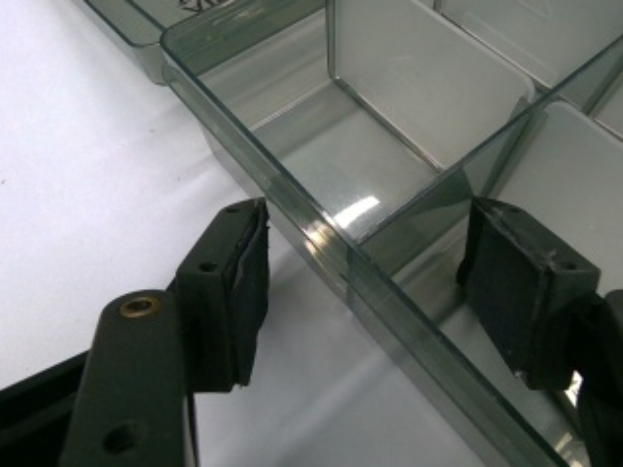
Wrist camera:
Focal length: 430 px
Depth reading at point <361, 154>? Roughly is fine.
127 millimetres.
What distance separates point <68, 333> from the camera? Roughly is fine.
109 millimetres.
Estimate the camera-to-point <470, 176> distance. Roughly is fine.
83 millimetres.
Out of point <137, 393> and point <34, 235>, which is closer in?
Point <137, 393>.
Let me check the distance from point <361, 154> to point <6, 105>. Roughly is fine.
117 millimetres.
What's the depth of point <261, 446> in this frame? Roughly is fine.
95 millimetres.
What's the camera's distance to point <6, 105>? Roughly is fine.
145 millimetres.
